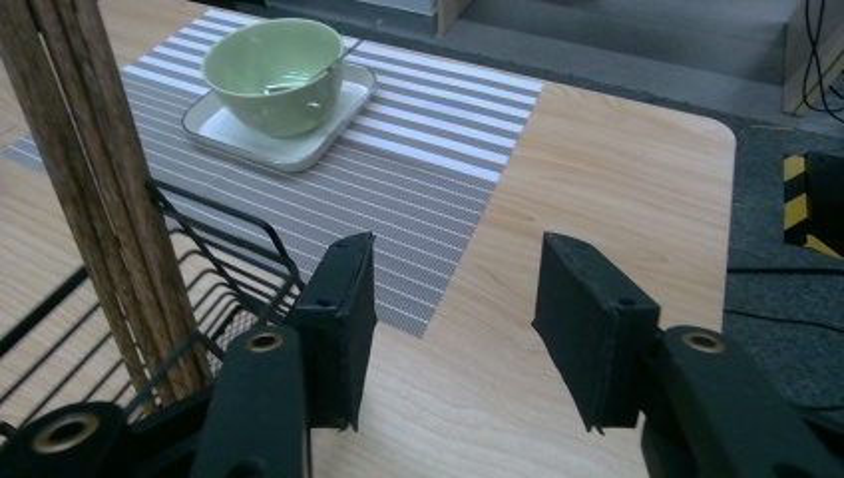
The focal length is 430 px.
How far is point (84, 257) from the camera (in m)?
0.174
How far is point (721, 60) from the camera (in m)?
1.420
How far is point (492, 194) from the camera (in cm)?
35.5
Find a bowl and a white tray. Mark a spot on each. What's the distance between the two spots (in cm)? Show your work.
Bowl: at (271, 82), depth: about 42.8 cm
White tray: at (215, 128), depth: about 41.5 cm
Offset in the image plane: about 6.9 cm
Depth offset = 42.8 - 41.5 = 1.3 cm
Straight-line distance = sqrt(offset in the image plane^2 + depth offset^2) = sqrt(6.9^2 + 1.3^2) = 7.0 cm
